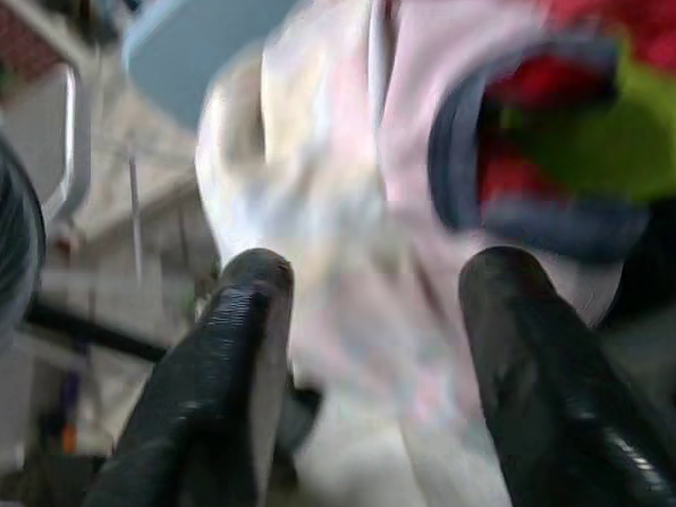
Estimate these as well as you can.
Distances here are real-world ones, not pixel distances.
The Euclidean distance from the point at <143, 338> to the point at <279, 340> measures 66 cm.
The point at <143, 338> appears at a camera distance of 67 cm.
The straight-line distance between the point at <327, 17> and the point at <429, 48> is 8 cm.
